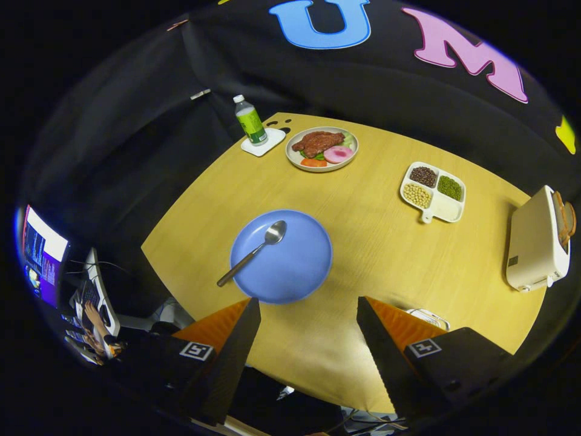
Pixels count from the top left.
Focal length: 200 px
Q: How much farther from the viewer is the food plate at (322, 148) than the blue plate at (293, 266)? (Unit: centimeters)
A: 14.8 cm.
Q: How much farther from the viewer is the bottle at (250, 120) than the spot at pixel (273, 247)? (Unit: centimeters)
A: 14.1 cm.
Q: How much farther from the viewer is the spot at pixel (152, 162) than the spot at pixel (290, 160)? (Unit: centimeters)
A: 22.9 cm.
Q: How much farther from the viewer is the spot at pixel (236, 125) than the divided snack dish at (433, 191)? (Unit: centimeters)
A: 58.2 cm.
Q: How much farther from the viewer is the spot at pixel (332, 209) than the spot at pixel (409, 258)? (Unit: centimeters)
A: 10.4 cm.
Q: How far is the food plate at (322, 148) away from the divided snack dish at (433, 191)? (Unit: centimeters)
A: 31.0 cm.
